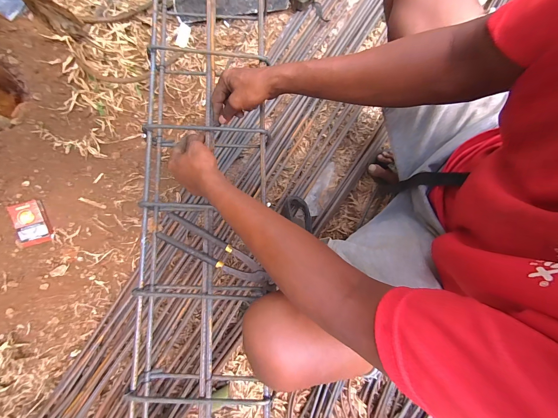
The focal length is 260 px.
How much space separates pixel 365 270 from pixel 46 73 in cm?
84.4

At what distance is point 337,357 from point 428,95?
357 mm

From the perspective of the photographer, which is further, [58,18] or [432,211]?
[58,18]

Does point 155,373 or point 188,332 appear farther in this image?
point 188,332

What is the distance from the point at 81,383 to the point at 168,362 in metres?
0.186

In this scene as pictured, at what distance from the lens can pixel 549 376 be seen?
5.13 inches

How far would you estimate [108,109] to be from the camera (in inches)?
26.10

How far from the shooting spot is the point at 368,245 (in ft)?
1.255

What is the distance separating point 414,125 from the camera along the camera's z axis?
52.0cm

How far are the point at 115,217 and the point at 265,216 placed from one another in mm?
519

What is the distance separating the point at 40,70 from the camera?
626 millimetres

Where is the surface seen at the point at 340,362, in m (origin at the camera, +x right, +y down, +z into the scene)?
(0.070, 0.175, 0.294)

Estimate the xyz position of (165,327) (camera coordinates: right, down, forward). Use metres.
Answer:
(-0.284, 0.297, 0.644)

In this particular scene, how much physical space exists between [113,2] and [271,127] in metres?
0.597

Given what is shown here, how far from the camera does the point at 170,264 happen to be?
682mm

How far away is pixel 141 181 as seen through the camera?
0.689m

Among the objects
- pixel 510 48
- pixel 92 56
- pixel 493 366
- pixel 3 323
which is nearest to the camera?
pixel 493 366

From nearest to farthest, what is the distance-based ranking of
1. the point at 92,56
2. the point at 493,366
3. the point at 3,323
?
the point at 493,366 → the point at 3,323 → the point at 92,56

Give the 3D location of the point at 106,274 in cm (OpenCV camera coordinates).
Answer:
(-43.6, 16.5, 65.1)

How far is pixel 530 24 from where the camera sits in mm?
235

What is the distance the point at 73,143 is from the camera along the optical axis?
24.71 inches

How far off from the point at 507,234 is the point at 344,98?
27.8 centimetres

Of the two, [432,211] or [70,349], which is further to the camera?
[70,349]
